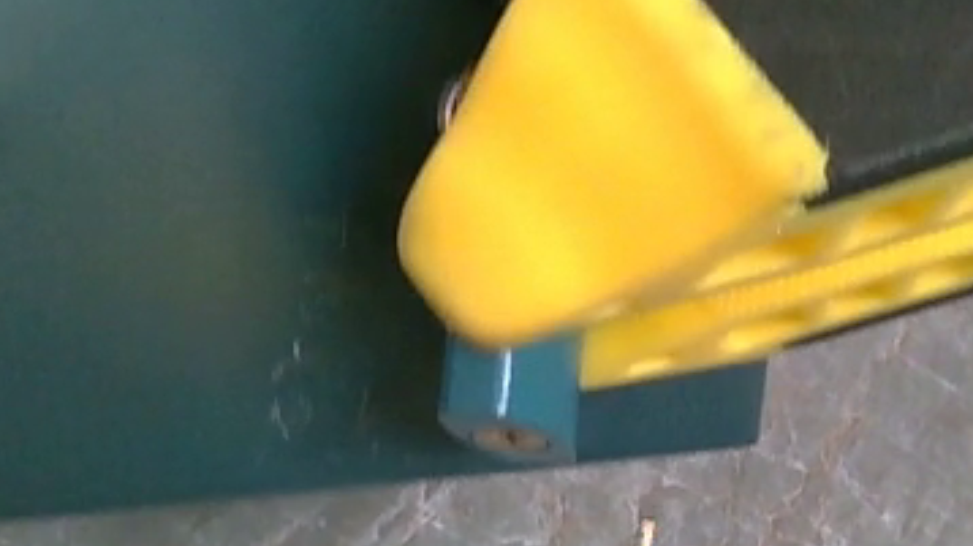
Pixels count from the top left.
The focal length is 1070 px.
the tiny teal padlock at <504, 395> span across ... 0.5 in
